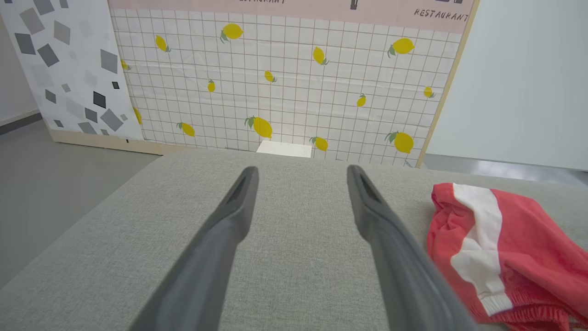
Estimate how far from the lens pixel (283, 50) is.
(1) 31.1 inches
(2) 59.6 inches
1
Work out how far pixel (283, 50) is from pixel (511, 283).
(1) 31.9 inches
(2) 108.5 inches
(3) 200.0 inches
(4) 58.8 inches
1
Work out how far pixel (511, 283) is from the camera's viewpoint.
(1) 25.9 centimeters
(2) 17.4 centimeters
2
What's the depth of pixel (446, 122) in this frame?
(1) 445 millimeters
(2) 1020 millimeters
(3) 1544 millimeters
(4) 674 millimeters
2
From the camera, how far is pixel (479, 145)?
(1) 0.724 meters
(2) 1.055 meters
2
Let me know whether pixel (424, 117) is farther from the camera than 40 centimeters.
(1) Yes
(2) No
1
